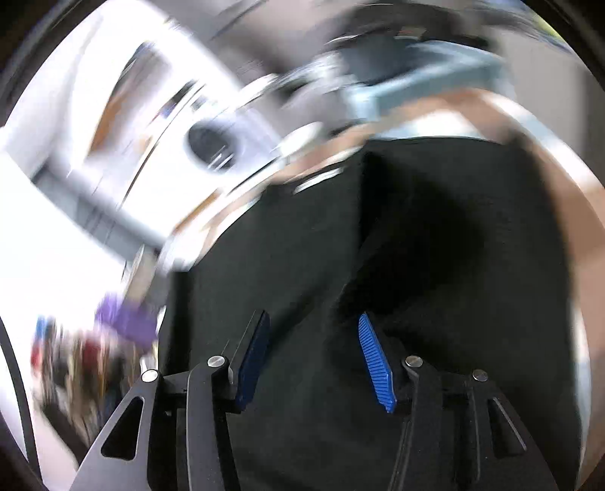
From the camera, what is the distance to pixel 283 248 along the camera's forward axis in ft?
0.892

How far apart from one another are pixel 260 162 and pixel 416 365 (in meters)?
1.987

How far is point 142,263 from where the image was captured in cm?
122.8

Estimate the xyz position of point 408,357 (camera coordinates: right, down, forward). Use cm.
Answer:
(3.7, 3.8, 7.6)

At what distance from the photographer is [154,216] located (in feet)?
8.480

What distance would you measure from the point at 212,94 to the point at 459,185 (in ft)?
6.446

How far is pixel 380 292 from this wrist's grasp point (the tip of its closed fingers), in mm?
60

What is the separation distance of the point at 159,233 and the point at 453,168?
10.914 feet

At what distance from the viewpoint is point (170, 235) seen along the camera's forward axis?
2.649 m

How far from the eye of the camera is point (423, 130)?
264mm

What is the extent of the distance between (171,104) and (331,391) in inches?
100.83

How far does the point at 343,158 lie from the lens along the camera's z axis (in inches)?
13.24

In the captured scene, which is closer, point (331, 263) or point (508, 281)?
point (508, 281)

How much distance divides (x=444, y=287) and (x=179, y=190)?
274.9 cm

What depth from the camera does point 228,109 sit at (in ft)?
4.908

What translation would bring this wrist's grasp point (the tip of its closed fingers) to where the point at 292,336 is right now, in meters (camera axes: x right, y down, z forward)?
(-0.018, 0.035, 0.072)

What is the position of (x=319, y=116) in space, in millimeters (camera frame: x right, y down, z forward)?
(60, -933, 1320)

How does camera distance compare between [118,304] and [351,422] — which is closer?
[351,422]

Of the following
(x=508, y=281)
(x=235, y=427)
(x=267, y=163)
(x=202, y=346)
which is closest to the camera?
(x=508, y=281)

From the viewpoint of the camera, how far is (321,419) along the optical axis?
0.136 metres

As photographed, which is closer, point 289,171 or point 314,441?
point 314,441

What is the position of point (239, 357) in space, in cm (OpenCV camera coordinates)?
(-2.8, 3.9, 8.0)

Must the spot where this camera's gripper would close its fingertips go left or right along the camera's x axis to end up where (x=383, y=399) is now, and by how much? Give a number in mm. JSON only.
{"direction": "right", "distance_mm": 26}

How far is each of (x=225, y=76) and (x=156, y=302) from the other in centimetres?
177.4

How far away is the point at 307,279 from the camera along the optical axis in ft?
0.726

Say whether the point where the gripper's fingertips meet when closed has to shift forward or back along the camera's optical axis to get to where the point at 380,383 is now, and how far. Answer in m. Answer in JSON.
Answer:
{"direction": "back", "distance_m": 0.052}

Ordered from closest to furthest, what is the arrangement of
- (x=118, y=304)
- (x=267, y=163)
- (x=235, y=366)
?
(x=235, y=366) < (x=118, y=304) < (x=267, y=163)
